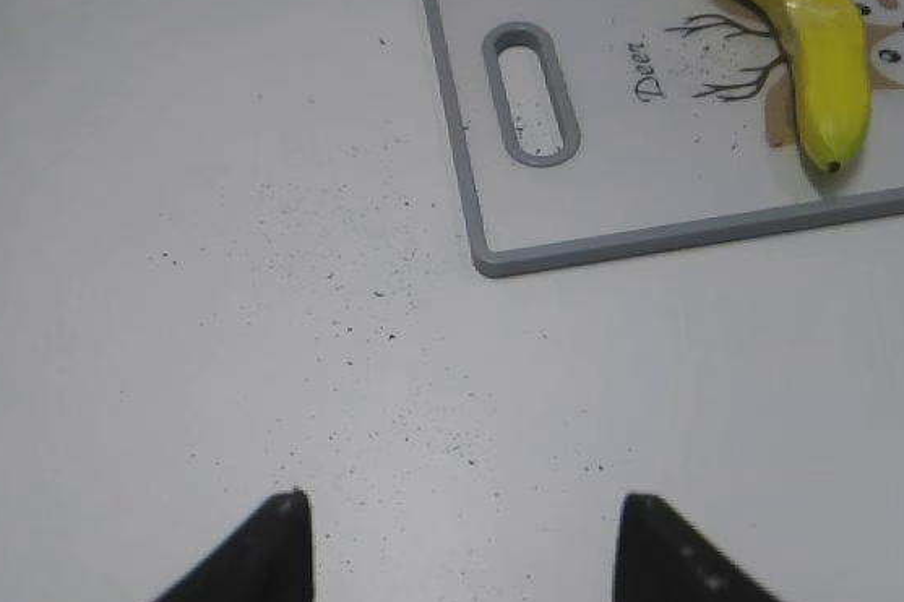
Question: What's the range from the camera to the yellow banana?
Answer: It's 41 cm away.

Question: The yellow banana sits on which side of the fingers, left or right?
Answer: The yellow banana? right.

Question: In the left-right direction, how far is the cutting board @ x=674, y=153 from the fingers?
Answer: Roughly 11 cm to the right for the cutting board.

Question: how much further does the gripper need to advance to be level with the cutting board
Answer: 32 cm or so.

